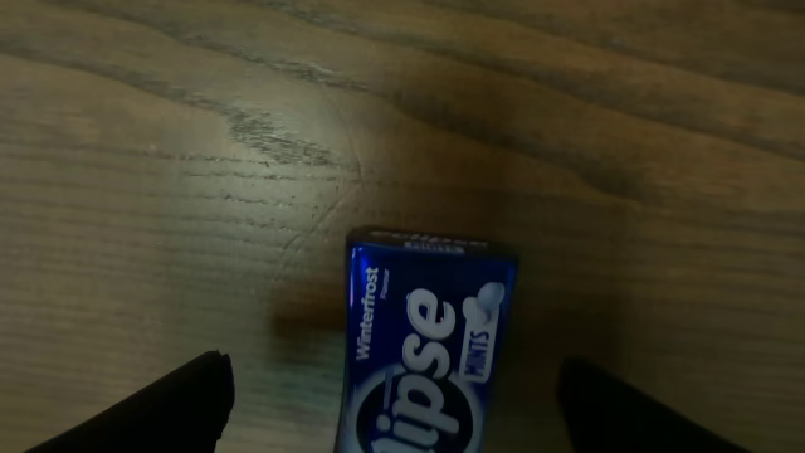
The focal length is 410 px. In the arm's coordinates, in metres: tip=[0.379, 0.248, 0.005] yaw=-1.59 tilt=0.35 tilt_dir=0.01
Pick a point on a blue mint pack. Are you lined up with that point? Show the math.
Blue mint pack: pixel (429, 282)
Spot straight below the gripper: (401, 356)
Error right in the picture ≈ 0.006 m
Error up in the picture ≈ 0.021 m
Picture right, in the arm's axes = (cos(yaw), sin(yaw)) = (cos(-1.59), sin(-1.59)) = (-0.019, -1.000)
Picture up, in the arm's axes = (-sin(yaw), cos(yaw)) = (1.000, -0.019)
Move = error right × picture right + error up × picture up = 0.006 × (-0.019, -1.000) + 0.021 × (1.000, -0.019) = (0.021, -0.006) m
Goal = tip + move = (0.379, 0.248) + (0.021, -0.006) = (0.400, 0.242) m
Distance to move = √(0.021² + (-0.006)²) = 0.022 m
Lined up (within 0.02 m)? 0.022 ≥ 0.02, so no
